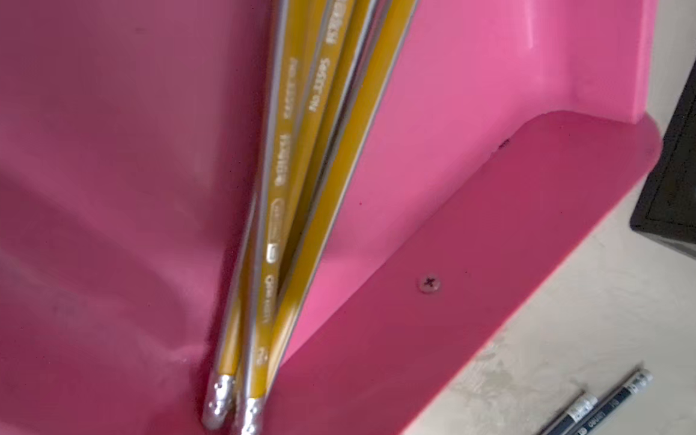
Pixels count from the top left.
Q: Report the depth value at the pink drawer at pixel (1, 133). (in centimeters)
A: 8.7 cm or so.
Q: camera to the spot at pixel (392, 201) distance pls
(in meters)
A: Estimated at 0.134 m.
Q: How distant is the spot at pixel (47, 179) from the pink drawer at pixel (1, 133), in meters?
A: I'd say 0.013 m.
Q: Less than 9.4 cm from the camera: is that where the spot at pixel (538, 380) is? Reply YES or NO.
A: NO
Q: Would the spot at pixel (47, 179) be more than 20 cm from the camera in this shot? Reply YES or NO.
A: NO
